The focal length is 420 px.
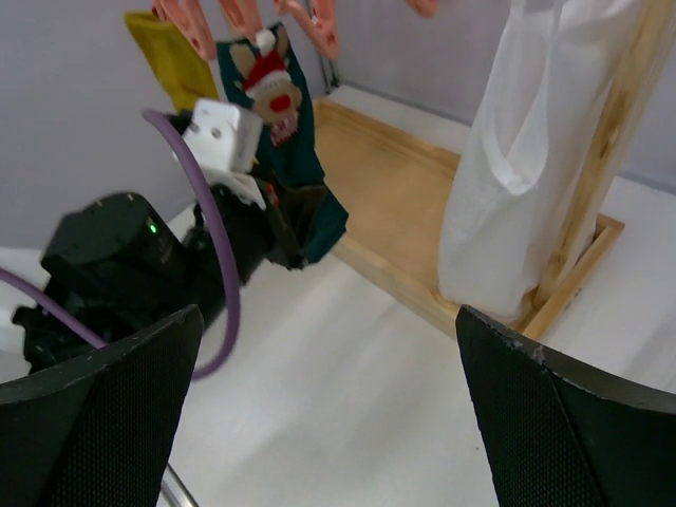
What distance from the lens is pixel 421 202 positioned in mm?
653

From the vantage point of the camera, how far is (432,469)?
1.408 feet

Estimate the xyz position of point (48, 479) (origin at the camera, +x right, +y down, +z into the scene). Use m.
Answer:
(-0.049, 0.038, 0.070)

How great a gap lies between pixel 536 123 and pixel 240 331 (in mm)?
459

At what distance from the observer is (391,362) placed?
0.509 meters

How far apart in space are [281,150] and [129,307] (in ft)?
0.573

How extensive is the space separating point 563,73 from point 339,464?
1.364ft

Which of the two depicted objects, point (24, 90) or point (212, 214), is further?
point (24, 90)

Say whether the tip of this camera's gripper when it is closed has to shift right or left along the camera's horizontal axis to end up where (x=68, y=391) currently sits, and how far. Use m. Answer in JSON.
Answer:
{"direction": "left", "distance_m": 0.046}

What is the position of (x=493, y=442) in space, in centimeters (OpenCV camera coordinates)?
(4.4, 5.3, 11.7)

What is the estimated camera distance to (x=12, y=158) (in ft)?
1.945

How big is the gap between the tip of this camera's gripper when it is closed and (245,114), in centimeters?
17.4

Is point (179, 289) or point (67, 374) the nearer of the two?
point (67, 374)

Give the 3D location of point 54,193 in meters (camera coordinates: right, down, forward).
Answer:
(-0.455, -0.101, 0.657)

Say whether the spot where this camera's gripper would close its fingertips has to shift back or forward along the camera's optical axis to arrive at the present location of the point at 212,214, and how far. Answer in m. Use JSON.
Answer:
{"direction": "forward", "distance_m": 0.090}

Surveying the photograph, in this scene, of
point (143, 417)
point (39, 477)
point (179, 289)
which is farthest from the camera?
point (179, 289)

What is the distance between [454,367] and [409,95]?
0.579m

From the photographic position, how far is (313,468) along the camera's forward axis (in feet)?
1.484

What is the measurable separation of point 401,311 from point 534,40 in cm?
38.5

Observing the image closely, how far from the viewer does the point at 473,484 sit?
0.414 m

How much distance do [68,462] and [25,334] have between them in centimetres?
25.3

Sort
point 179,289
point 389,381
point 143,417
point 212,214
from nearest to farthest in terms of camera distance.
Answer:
point 143,417, point 212,214, point 179,289, point 389,381

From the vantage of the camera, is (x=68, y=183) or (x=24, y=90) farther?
(x=68, y=183)

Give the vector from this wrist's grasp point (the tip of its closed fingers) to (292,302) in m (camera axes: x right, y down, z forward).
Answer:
(-0.061, 0.045, 0.441)

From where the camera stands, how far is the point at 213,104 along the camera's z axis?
0.878ft

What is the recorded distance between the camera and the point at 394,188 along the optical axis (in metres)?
0.682

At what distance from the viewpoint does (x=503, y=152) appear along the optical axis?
0.257 metres
